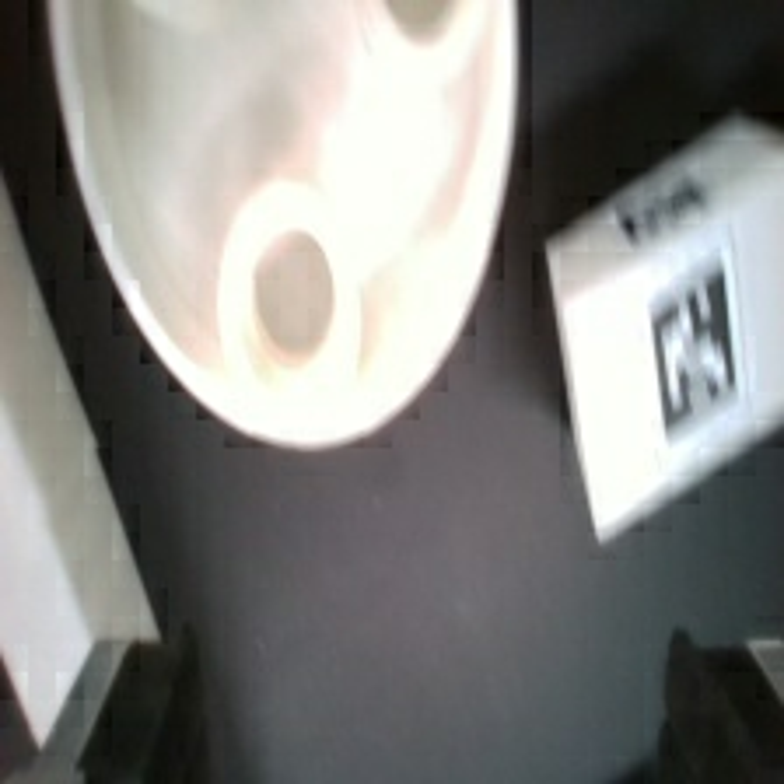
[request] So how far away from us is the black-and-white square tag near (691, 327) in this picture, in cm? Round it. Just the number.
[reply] 14
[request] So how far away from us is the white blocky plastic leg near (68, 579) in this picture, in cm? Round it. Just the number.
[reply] 14
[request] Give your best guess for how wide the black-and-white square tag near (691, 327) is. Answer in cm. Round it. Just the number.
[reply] 2
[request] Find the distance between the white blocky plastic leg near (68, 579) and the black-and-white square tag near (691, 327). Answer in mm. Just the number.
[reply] 159
